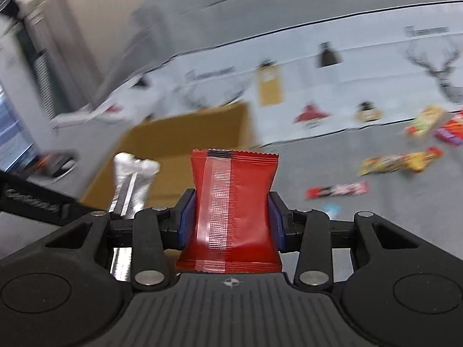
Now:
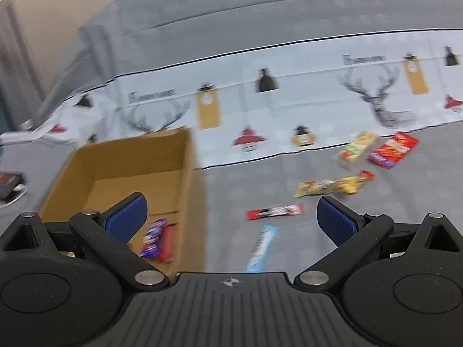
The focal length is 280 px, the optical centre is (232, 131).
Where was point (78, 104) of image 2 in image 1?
[135, 85]
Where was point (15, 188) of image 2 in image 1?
[64, 166]
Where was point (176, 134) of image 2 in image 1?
[230, 110]
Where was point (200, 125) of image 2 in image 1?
[261, 103]
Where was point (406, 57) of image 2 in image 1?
out of view
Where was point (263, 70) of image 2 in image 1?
[325, 44]
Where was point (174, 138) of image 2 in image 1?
[229, 115]
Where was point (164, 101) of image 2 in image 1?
[224, 79]
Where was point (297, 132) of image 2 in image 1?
[362, 107]
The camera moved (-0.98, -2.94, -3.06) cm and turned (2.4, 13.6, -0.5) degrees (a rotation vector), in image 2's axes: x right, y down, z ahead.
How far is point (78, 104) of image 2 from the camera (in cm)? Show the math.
In image 1: (135, 85)
Lens distortion: too large to triangulate
Depth by eye ~ 73.9 cm
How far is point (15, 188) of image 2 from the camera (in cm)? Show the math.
In image 1: (64, 166)
Lens distortion: too large to triangulate
Depth by eye ~ 41.7 cm
